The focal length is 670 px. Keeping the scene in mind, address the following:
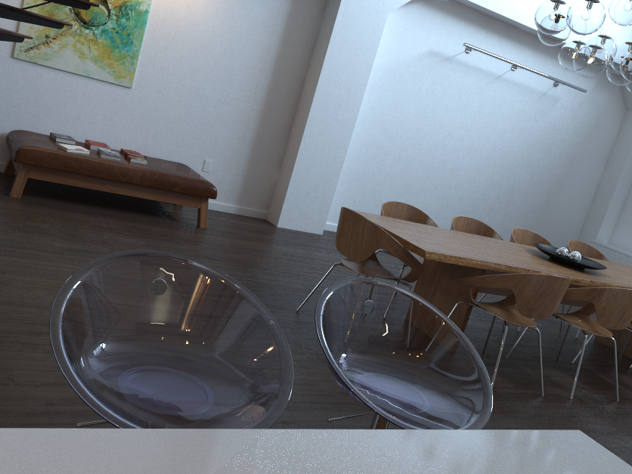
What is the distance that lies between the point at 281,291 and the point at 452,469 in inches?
152

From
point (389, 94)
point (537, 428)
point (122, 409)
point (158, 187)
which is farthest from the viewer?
point (389, 94)

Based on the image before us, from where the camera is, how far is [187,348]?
159cm

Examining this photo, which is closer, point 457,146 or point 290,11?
point 290,11

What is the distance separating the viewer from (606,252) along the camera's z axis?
9651 mm

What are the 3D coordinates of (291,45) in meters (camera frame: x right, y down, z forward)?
(-0.26, -2.05, 7.18)

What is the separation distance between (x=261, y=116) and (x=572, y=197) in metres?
5.17

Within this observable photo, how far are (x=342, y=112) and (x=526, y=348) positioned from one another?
3247 millimetres

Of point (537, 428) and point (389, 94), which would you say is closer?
point (537, 428)

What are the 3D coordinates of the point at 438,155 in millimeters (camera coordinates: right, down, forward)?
(1547, -1036, 8550)

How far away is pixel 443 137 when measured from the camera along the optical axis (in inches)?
335

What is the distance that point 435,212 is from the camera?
8.82 metres

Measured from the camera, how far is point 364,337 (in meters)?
1.92

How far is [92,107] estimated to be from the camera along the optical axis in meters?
6.43

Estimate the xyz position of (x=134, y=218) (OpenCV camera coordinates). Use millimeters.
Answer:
(-1637, -170, 5993)

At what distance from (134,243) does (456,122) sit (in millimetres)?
4840

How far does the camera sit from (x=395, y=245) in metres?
4.33

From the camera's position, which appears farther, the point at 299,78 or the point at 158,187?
the point at 299,78

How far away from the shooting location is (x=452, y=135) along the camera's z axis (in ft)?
28.1

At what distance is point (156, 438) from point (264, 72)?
6396 millimetres

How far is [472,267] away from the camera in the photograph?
4.43m

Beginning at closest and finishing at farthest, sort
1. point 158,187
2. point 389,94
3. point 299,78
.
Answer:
point 158,187
point 299,78
point 389,94

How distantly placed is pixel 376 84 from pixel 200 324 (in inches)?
259
